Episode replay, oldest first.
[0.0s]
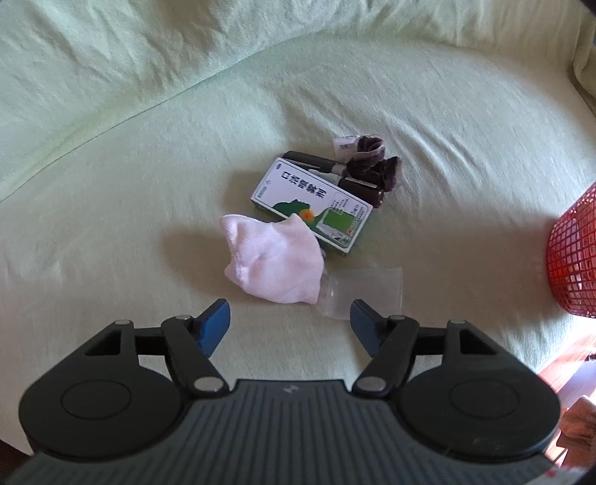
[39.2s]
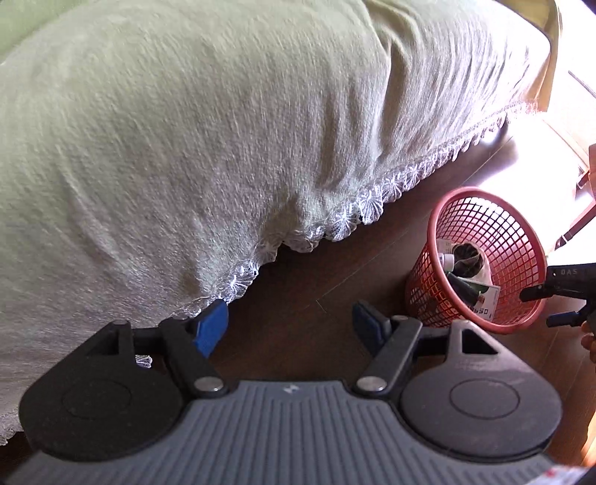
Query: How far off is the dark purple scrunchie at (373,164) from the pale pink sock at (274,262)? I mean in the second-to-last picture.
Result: 5.3 inches
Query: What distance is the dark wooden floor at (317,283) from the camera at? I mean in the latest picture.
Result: 18.1 inches
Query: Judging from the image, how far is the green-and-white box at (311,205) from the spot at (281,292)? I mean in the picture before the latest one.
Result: 3.5 inches
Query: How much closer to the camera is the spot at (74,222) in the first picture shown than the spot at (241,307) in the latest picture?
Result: 5.3 inches
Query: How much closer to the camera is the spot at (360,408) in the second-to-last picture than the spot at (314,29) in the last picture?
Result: 3.4 inches
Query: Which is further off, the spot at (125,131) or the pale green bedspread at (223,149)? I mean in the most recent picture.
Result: the pale green bedspread at (223,149)
